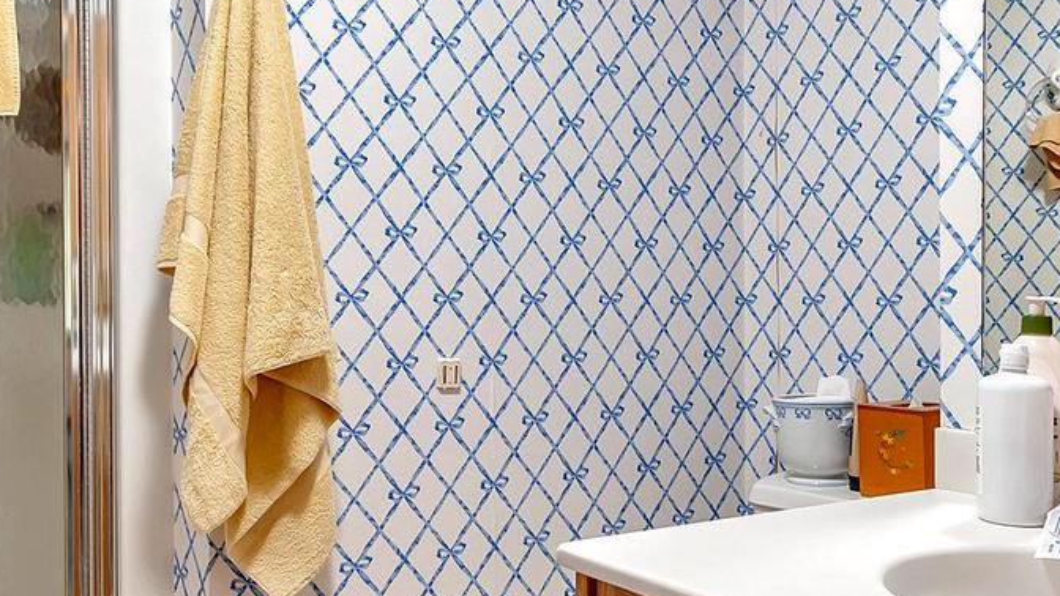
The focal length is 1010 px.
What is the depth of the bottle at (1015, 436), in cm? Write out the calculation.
Edges: (1015, 342), (1015, 528)
Physical size ≈ 18.9 cm
Size in the image = 528 − 342 = 186 px
Depth = focal length × physical size / size in the image = 1010 × 18.9 / 186 = 102.6 cm
